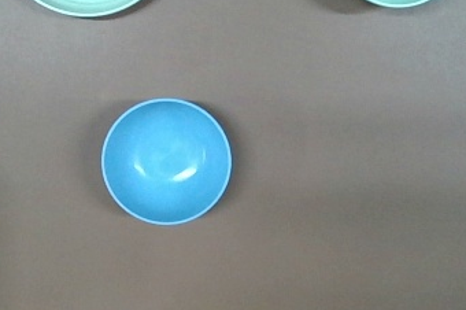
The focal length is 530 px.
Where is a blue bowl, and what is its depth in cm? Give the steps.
Position in the image: (166, 154)
Edges: (102, 161), (230, 161)
Span in the image = 230 - 102 = 128 px
True span ≈ 13.8 cm
Depth = focal length · true span / span in the image = 530 · 13.8 / 128 = 57.1 cm
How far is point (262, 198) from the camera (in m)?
0.616
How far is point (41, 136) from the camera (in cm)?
60.9
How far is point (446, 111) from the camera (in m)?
0.591
